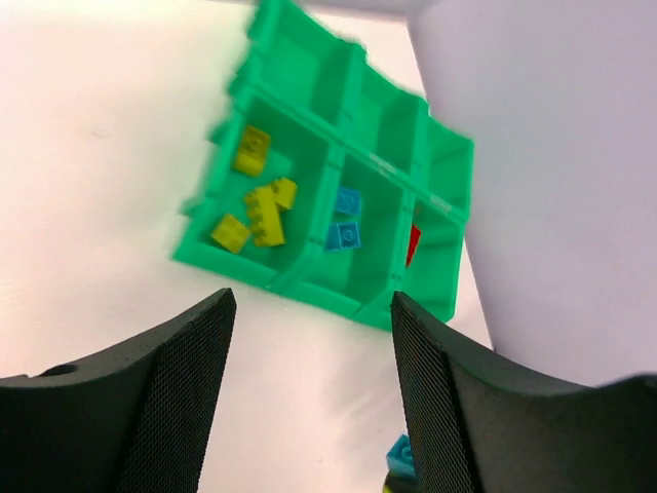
Is the distance from the camera to pixel (x=249, y=410) smaller than the distance from the camera to pixel (x=417, y=127)?
[A] No [B] Yes
B
110 centimetres — is pixel (x=343, y=345) closer than that to the camera?
[A] Yes [B] No
A
By how much does the camera's distance to pixel (x=446, y=48) exceed its distance to pixel (x=189, y=80)?
[A] 6.0 centimetres [B] 23.6 centimetres [C] 11.9 centimetres [D] 3.0 centimetres
B
How far away does pixel (x=541, y=111) sit from the point where this was shot?
[A] 58.8 centimetres [B] 19.3 centimetres [C] 40.5 centimetres [D] 27.9 centimetres
A
Does pixel (x=32, y=279) sit beyond the 14 centimetres mark from the camera?
[A] Yes [B] No
A
